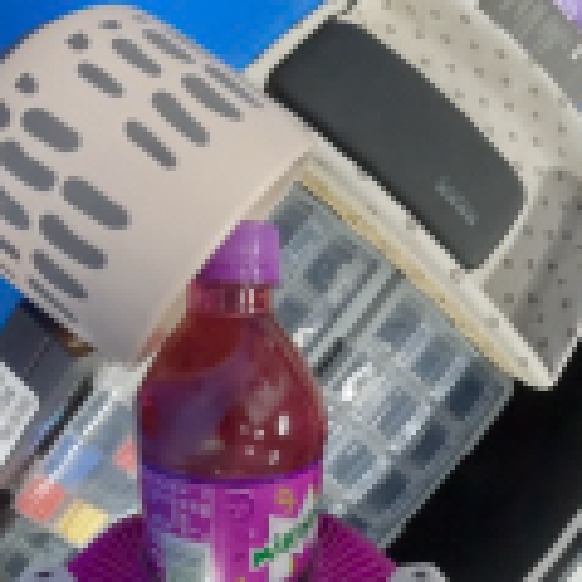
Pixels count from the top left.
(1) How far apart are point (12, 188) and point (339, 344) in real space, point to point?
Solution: About 31.9 centimetres.
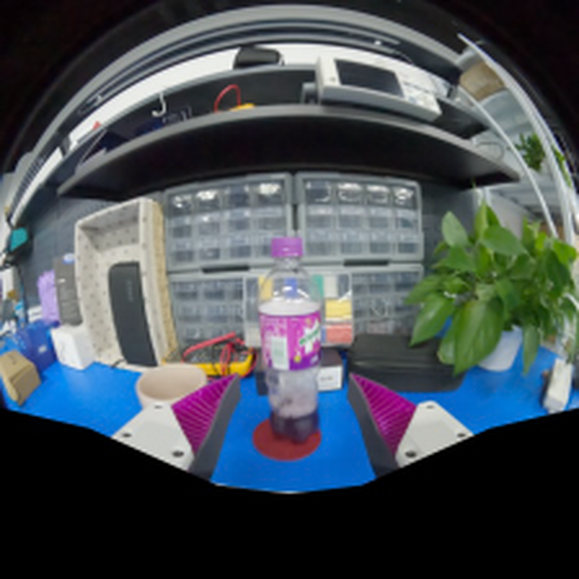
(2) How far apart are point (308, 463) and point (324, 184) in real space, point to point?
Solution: About 45.4 centimetres.
